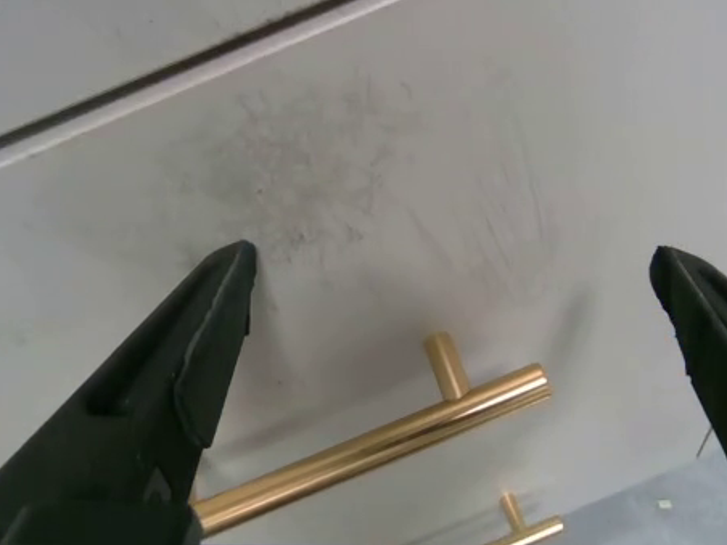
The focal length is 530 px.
Question: what depth is pixel (706,84) at
Answer: 0.120 metres, roughly.

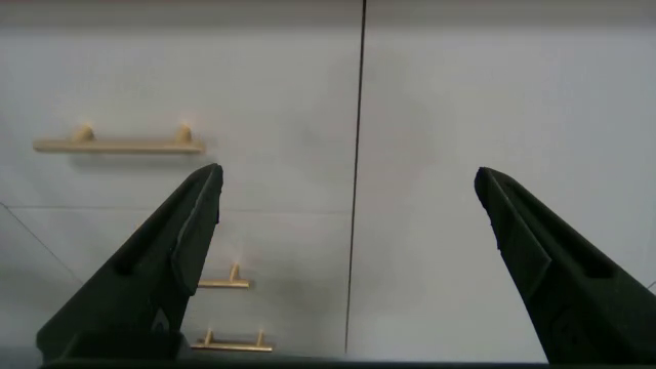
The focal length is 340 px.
Question: what depth is pixel (419,265) at
Answer: 0.386 metres, roughly.

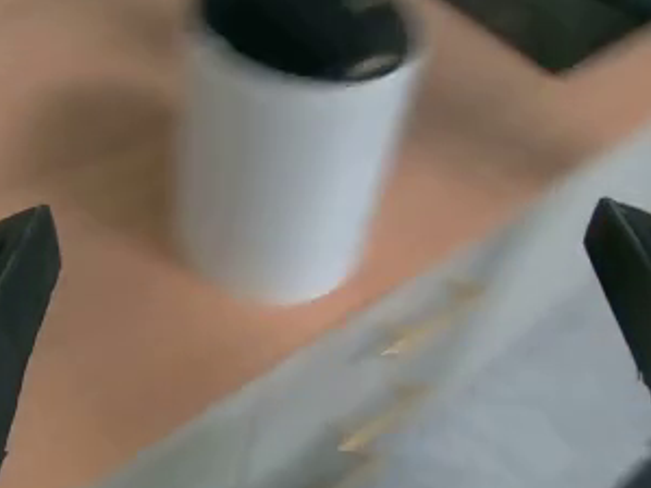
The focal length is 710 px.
Question: what depth is pixel (599,452) at
Answer: 1.455 metres, roughly.

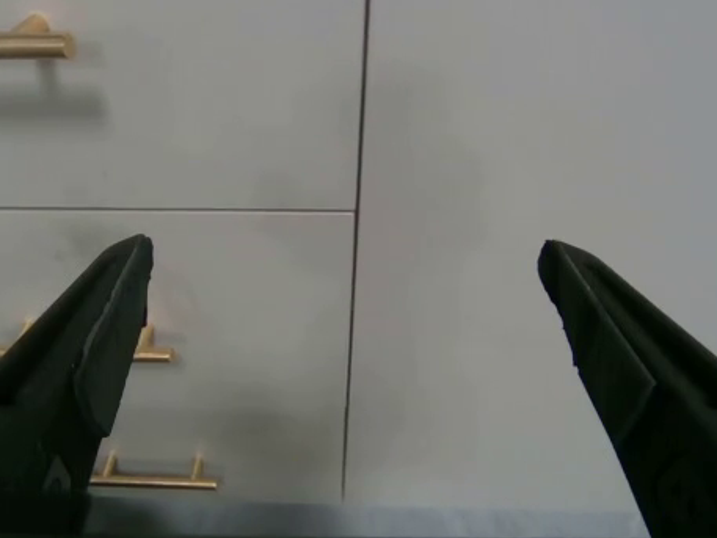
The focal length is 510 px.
Question: what depth is pixel (93,207) at
Answer: 0.259 metres, roughly.

